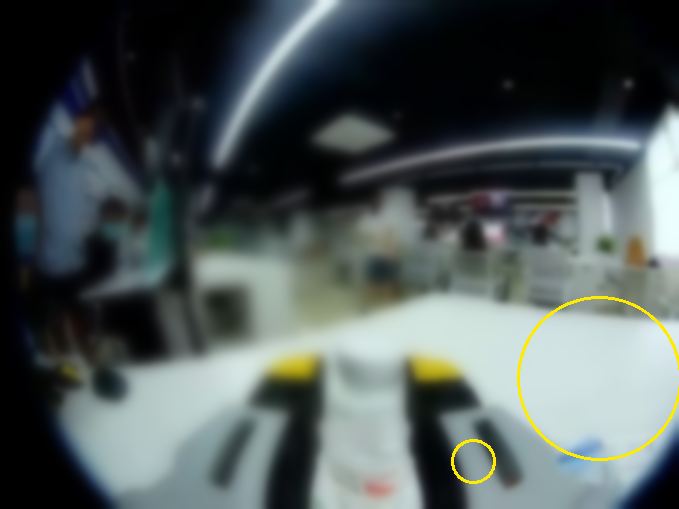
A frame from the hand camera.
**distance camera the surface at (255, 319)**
around 5.6 ft

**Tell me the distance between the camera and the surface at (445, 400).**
around 0.2 ft

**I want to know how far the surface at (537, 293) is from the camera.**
around 6.1 ft

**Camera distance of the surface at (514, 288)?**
around 8.6 ft

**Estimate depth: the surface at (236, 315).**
around 7.4 ft

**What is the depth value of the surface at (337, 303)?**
around 11.1 ft

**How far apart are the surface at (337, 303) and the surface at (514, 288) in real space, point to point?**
around 8.7 ft

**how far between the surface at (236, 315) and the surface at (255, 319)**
around 2.6 ft

